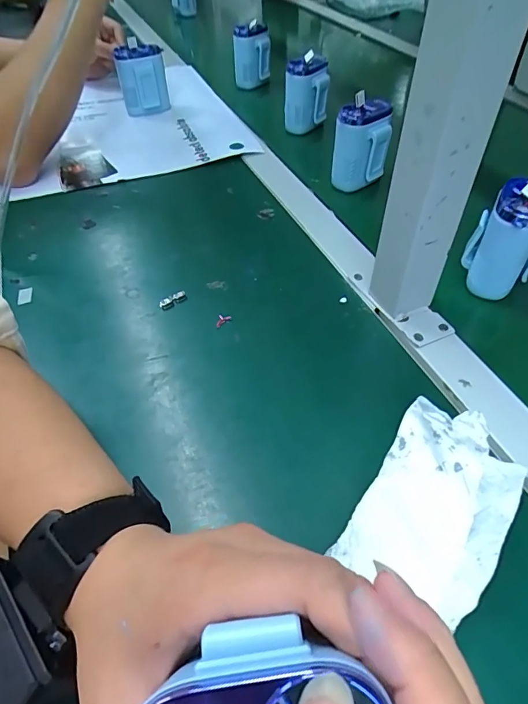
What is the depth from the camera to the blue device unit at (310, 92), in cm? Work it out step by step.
Opposite edges: (308, 50), (306, 133)
Actual size parallel to the image plane: about 11.2 cm
Apparent size = sqrt((308 - 306)^2 + (133 - 50)^2) = 83 px
Focal length: about 440 px
Depth = focal length * actual size / apparent size = 440 * 11.2 / 83 = 59.4 cm
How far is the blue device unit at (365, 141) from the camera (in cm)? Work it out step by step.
Opposite edges: (364, 89), (353, 192)
Actual size parallel to the image plane: about 11.5 cm
Apparent size = sqrt((364 - 353)^2 + (192 - 89)^2) = 104 px
Depth = focal length * actual size / apparent size = 440 * 11.5 / 104 = 48.7 cm
